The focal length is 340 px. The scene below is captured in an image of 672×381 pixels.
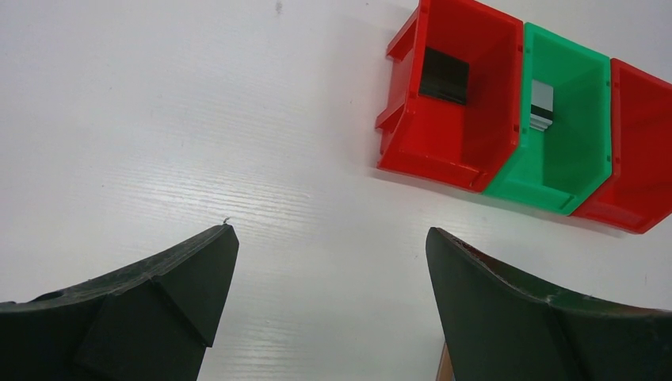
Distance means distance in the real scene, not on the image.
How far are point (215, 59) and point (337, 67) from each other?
124 millimetres

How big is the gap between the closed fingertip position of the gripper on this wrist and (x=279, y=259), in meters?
0.183

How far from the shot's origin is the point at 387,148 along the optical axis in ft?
1.057

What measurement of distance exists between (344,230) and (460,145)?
6.84 inches

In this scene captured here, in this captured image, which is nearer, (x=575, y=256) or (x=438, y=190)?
(x=438, y=190)

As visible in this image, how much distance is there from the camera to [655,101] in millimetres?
422

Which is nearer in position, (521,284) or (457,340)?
(521,284)

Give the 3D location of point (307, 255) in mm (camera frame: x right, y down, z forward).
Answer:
(-32, 58, 328)

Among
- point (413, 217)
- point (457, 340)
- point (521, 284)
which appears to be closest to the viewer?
point (521, 284)

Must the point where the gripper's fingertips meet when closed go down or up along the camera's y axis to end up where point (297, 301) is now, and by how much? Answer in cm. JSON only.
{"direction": "down", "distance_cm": 8.2}

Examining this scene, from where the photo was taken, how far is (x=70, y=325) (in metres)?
0.060

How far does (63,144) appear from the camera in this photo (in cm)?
28.2

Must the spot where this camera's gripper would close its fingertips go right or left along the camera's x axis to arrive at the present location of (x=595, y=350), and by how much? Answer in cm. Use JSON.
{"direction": "right", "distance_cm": 4.2}

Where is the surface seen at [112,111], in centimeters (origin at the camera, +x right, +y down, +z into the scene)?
(-20.0, -7.2, 29.7)

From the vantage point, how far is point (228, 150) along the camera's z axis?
321 mm

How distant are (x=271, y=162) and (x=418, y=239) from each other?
0.563 ft

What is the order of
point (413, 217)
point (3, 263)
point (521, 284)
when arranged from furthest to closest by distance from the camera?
point (413, 217) > point (3, 263) > point (521, 284)

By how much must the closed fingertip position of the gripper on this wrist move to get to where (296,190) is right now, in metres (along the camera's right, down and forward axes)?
(-0.038, -0.020, 0.185)

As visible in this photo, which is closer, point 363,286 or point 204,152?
point 204,152

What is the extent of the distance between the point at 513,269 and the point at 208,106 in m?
0.304

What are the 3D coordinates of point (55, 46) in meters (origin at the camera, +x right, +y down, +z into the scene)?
(-0.245, -0.127, 0.292)

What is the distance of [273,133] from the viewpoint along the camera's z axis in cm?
33.7

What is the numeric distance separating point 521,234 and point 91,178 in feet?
1.460

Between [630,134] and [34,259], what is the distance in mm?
665

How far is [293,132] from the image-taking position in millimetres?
343

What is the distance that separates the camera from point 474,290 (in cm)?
9.3

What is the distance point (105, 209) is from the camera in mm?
284
